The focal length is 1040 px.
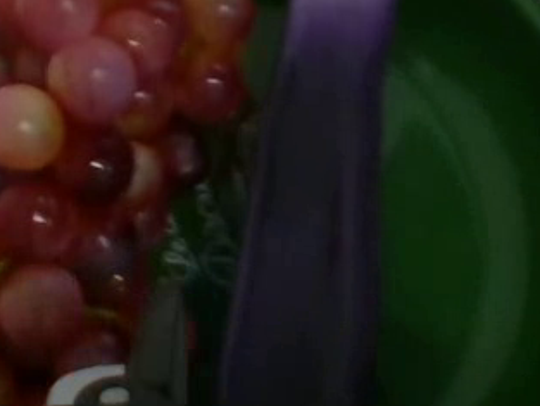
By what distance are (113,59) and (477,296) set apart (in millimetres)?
125

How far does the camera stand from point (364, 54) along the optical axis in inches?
10.75

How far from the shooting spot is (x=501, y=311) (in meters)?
0.295

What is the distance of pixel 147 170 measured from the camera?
0.874 ft

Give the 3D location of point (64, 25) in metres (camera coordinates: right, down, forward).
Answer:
(-0.049, -0.042, 0.246)

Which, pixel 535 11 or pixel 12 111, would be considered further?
pixel 535 11

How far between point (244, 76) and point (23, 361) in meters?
0.099

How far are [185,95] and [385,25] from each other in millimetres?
57

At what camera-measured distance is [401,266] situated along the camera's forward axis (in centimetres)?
30.0

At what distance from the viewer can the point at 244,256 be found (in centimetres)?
26.3

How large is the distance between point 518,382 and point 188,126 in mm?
112

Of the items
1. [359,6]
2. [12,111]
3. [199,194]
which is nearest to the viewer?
[12,111]

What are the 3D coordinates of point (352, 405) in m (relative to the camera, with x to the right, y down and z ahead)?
(0.020, 0.048, 0.252)

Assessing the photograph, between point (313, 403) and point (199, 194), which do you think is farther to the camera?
point (199, 194)

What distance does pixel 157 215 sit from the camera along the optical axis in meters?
0.275

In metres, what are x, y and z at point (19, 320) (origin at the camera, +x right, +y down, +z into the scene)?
(-0.058, 0.027, 0.242)

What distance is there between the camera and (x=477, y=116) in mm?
310

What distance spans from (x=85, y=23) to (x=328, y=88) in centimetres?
6.5

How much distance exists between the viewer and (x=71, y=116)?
9.52 inches

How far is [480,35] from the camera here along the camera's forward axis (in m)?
0.304

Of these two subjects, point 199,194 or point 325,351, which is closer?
point 325,351

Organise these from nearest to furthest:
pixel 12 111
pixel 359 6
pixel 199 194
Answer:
pixel 12 111
pixel 359 6
pixel 199 194

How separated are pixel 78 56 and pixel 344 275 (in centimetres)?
8.3
